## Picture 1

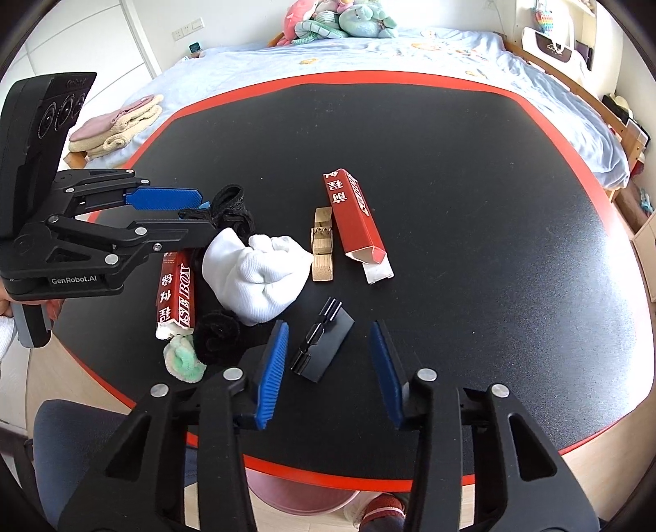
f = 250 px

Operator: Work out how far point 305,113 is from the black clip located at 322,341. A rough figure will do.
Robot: 0.27 m
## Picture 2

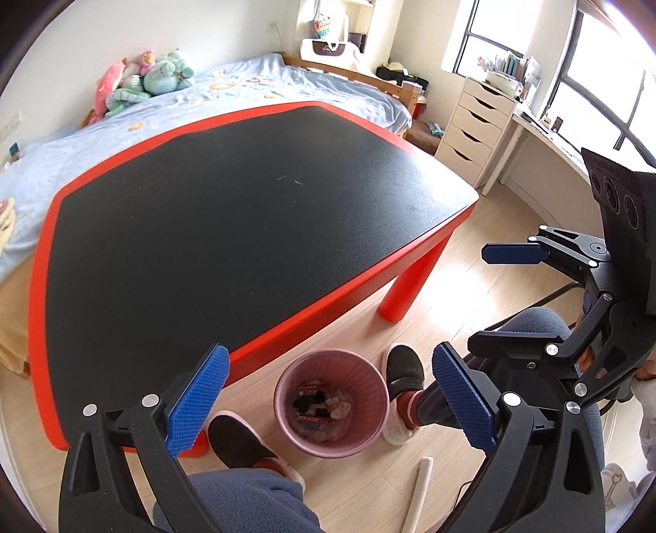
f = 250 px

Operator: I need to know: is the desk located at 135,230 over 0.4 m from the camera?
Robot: No
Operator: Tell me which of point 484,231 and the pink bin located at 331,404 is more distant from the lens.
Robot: Point 484,231
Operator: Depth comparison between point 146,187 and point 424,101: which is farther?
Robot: Point 424,101
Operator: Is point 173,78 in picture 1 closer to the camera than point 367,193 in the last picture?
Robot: No
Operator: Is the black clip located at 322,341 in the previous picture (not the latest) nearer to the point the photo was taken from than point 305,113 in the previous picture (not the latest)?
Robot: Yes
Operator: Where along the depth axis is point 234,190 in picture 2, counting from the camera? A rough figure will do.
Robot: 0.29 m
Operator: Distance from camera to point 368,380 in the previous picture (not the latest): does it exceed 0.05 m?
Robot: Yes
